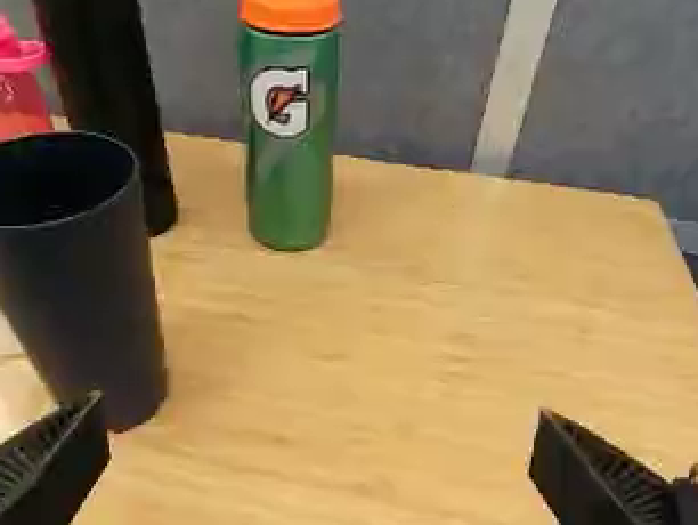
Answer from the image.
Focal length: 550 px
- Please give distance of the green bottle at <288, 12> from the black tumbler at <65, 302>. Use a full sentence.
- The direct distance between the green bottle at <288, 12> and the black tumbler at <65, 302> works out to 23.8 centimeters.
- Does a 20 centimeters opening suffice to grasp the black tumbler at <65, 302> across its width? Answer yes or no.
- yes
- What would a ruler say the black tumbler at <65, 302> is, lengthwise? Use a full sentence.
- The longest visible dimension of the black tumbler at <65, 302> is 17.0 centimeters.
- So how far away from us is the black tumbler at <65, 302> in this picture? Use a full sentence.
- Measured from the camera, the black tumbler at <65, 302> is 26.1 centimeters away.
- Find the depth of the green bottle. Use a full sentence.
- The image puts the green bottle at a depth of 36.1 centimeters.
